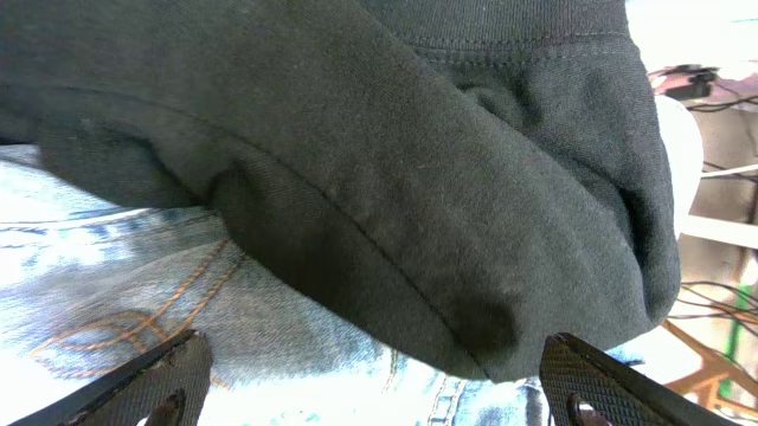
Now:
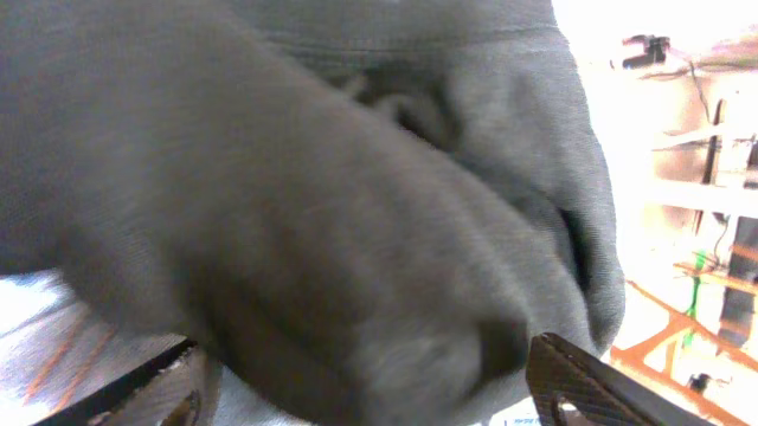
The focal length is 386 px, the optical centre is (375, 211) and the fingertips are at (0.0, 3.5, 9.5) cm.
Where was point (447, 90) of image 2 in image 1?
[527, 84]
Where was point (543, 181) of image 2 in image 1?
[610, 163]
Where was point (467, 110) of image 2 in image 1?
[544, 101]
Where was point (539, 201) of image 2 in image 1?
[605, 182]
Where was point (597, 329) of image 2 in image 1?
[651, 303]
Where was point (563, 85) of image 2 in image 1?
[631, 83]
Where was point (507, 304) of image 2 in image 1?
[574, 267]
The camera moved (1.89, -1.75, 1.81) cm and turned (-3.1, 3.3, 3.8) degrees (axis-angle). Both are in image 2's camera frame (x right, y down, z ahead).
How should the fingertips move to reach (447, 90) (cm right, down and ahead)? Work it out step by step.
In image 1: (527, 84)
Lens distortion: small
Corrected for the turn = (527, 84) rotated by (3.1, -3.3, -3.8) degrees = (495, 54)
Shift in x = 495 − 447 = 48 px
Pixels from centre = 495 − 375 = 120 px
Depth = (focal length × move right − pixels from centre × move ahead) ÷ shift = (386 × 1.89 − 120 × 1.81) ÷ 48 = (729.54 − 217.2) ÷ 48 = 512.34 ÷ 48 = 10.7 cm
Right of the camera = (x − centre x) × depth ÷ focal length = (447 − 375) × 10.7 ÷ 386 = 2.0 cm
Down from the camera = (y − centre y) × depth ÷ focal length = (90 − 211) × 10.7 ÷ 386 = -3.4 cm
From the fingertips = (right, down, depth) − fingertips = (2.0, -3.4, 10.7) − (0.0, 3.5, 9.5) = (2.0, -6.9, 1.2) cm
Between the fingers? no
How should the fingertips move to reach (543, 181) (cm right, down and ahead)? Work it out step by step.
In image 1: (610, 163)
Lens distortion: small
Corrected for the turn = (610, 163) rotated by (3.1, -3.3, -3.8) degrees = (578, 129)
Shift in y = 129 − 181 = -52 px
Pixels from centre = 129 − 211 = -82 px
Depth = (focal length × move down − pixels from centre × move ahead) ÷ shift = (386 × (-1.75) − (-82) × 1.81) ÷ (-52) = (-675.5 − (-148.42)) ÷ (-52) = -527.08 ÷ (-52) = 10.1 cm
Right of the camera = (x − centre x) × depth ÷ focal length = (543 − 375) × 10.1 ÷ 386 = 4.4 cm
Down from the camera = (y − centre y) × depth ÷ focal length = (181 − 211) × 10.1 ÷ 386 = -0.8 cm
From the fingertips = (right, down, depth) − fingertips = (4.4, -0.8, 10.1) − (0.0, 3.5, 9.5) = (4.4, -4.3, 0.6) cm
Between the fingers? no
